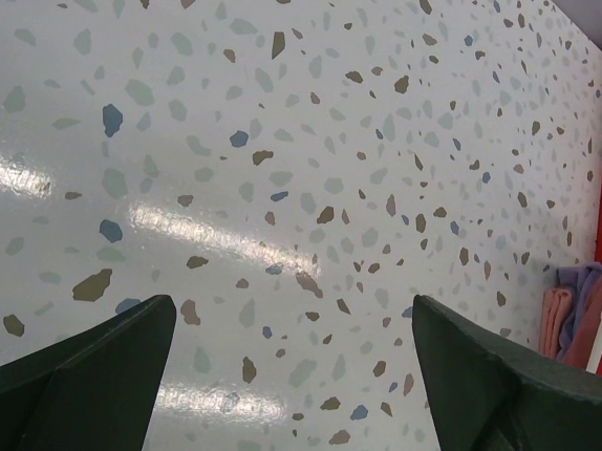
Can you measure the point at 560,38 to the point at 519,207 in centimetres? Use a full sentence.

Measured in 3D, the distance from the point at 560,38 to the point at 519,207 is 27.0 centimeters.

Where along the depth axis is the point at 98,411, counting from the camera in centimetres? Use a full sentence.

In this image, the depth of the point at 98,411 is roughly 9.5 centimeters.

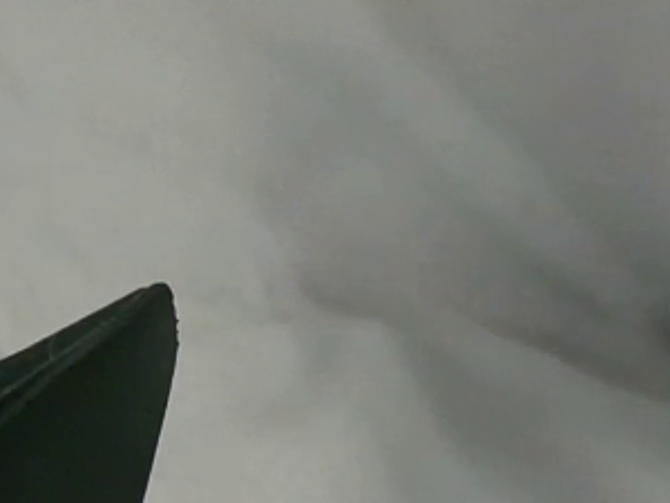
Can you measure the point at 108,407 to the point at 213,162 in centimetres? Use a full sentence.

Measured in 3D, the distance from the point at 108,407 to the point at 213,162 is 7.3 centimeters.

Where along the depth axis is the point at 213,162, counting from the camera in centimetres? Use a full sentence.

In this image, the depth of the point at 213,162 is roughly 18.5 centimeters.

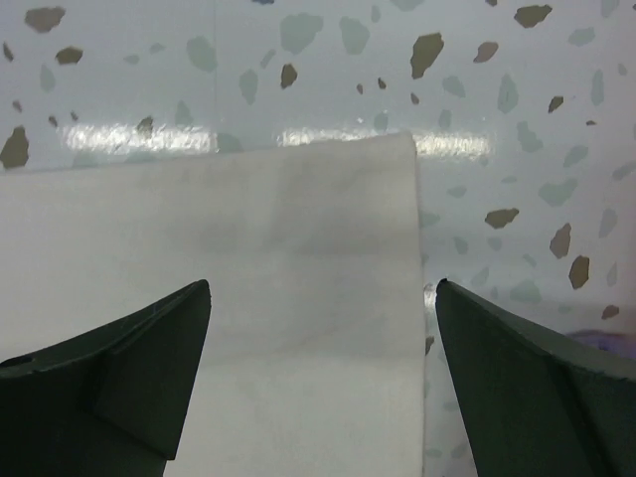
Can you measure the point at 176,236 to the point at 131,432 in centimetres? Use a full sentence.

Measured in 3D, the distance from the point at 176,236 to the point at 131,432 is 14.8 centimeters.

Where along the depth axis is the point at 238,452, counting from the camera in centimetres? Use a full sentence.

In this image, the depth of the point at 238,452 is roughly 25.3 centimeters.

